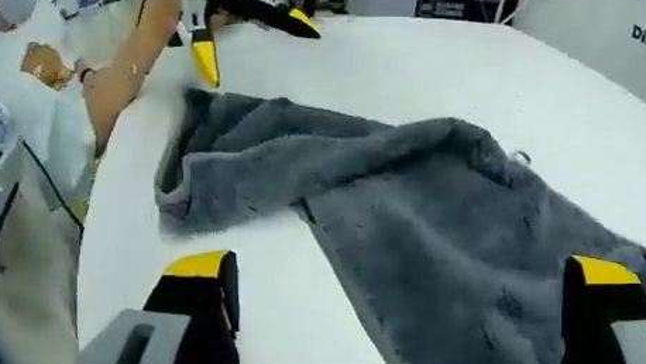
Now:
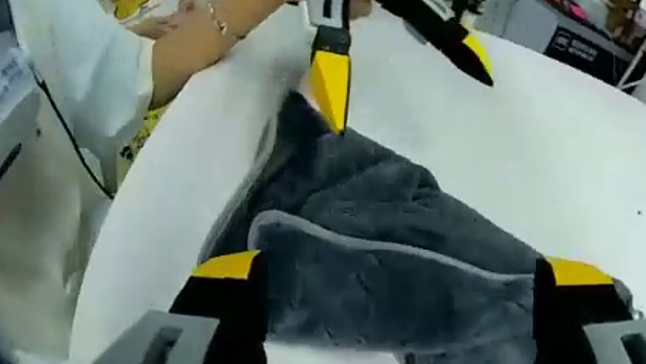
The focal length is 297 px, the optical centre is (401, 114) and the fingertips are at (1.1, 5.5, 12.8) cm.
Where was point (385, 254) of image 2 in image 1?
[267, 148]
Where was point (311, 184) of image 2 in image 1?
[212, 129]
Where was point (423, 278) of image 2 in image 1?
[294, 151]
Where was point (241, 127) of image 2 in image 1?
[165, 138]
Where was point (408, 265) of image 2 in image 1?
[282, 147]
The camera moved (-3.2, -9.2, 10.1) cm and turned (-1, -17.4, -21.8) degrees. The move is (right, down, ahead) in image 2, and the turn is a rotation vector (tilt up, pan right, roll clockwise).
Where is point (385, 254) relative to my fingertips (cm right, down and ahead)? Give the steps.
In image 1: (267, 148)
Lens distortion: too large to triangulate
Depth ≈ 16.3 cm
Right of the camera ≈ -1.0 cm
Down from the camera ≈ 8.4 cm
From the fingertips = (right, down, depth) - fingertips = (-1.0, 8.4, 16.3) - (1.1, 5.5, 12.8) = (-2.1, 2.9, 3.5) cm
Between the fingers? no
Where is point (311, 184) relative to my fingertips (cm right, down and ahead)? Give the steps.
In image 1: (212, 129)
Lens distortion: too large to triangulate
Depth ≈ 19.4 cm
Right of the camera ≈ -6.2 cm
Down from the camera ≈ 4.8 cm
From the fingertips = (right, down, depth) - fingertips = (-6.2, 4.8, 19.4) - (1.1, 5.5, 12.8) = (-7.3, -0.7, 6.6) cm
Between the fingers? no
